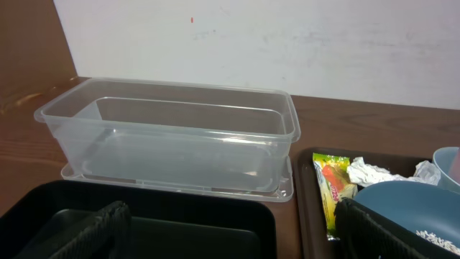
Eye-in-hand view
Query: How far do I shift left or right to line up with the black tray at pixel <187, 226>? Roughly is fine. Don't use digits.
Result: left five centimetres
Query: What lateral correction lines the TCP up with the large dark blue bowl at pixel <420, 206>? Roughly is fine. Don't use digits.
Result: right twenty-two centimetres
Query: Tool tip moves 30 centimetres along its heading. Still short of the large dark blue bowl at pixel <420, 206> afterwards? Yes or no?
Result: no
